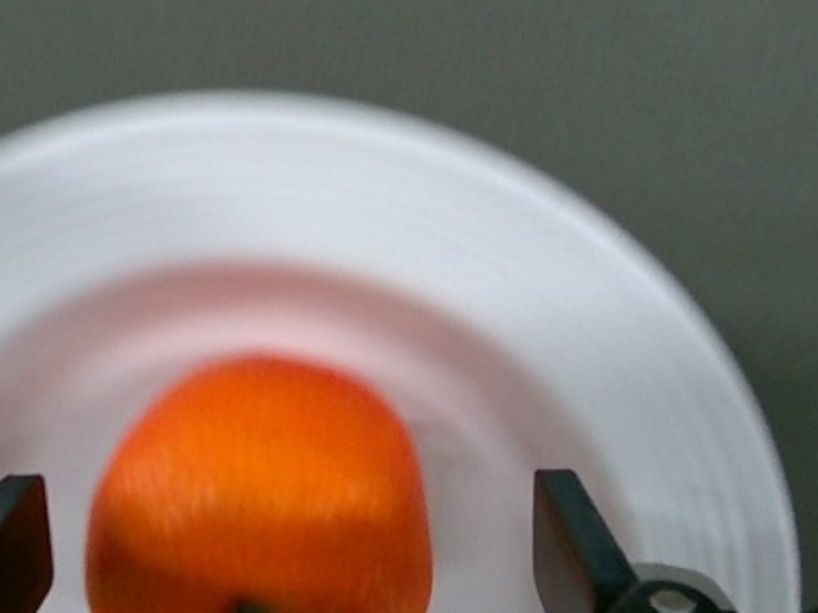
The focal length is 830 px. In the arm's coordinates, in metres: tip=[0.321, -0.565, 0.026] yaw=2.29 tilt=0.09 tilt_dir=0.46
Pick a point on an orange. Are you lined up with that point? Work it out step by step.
Orange: at (258, 573)
Where the gripper would land: (294, 526)
Gap right in the image ≈ -0.003 m
Gap up in the image ≈ 0.007 m, ignoring height (the point only appears below the landing spot because of the viewpoint)
Image right, in the arm's axes = (cos(yaw), sin(yaw)) = (cos(2.29), sin(2.29)) = (-0.659, 0.752)
Image up, in the arm's axes = (-sin(yaw), cos(yaw)) = (-0.752, -0.659)
Move = gap right · image right + gap up · image up = -0.003 · (-0.659, 0.752) + 0.007 · (-0.752, -0.659) = (-0.003, -0.007) m
Goal = tip + move = (0.321, -0.565) + (-0.003, -0.007) = (0.318, -0.572) m
Distance to move = √((-0.003)² + (-0.007)²) = 0.008 m
Lined up (within 0.02 m)? 0.008 < 0.02, so yes
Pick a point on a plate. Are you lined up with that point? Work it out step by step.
Plate: at (1, 322)
Where the gripper would land: (294, 526)
Gap right in the image ≈ -0.058 m
Gap up in the image ≈ 0.040 m
Image right, in the arm's axes = (cos(yaw), sin(yaw)) = (cos(2.29), sin(2.29)) = (-0.659, 0.752)
Image up, in the arm's axes = (-sin(yaw), cos(yaw)) = (-0.752, -0.659)
Move = gap right · image right + gap up · image up = -0.058 · (-0.659, 0.752) + 0.040 · (-0.752, -0.659) = (0.008, -0.070) m
Goal = tip + move = (0.321, -0.565) + (0.008, -0.070) = (0.329, -0.635) m
Distance to move = √(0.008² + (-0.070)²) = 0.070 m
Lined up (within 0.02 m)? 0.070 ≥ 0.02, so no
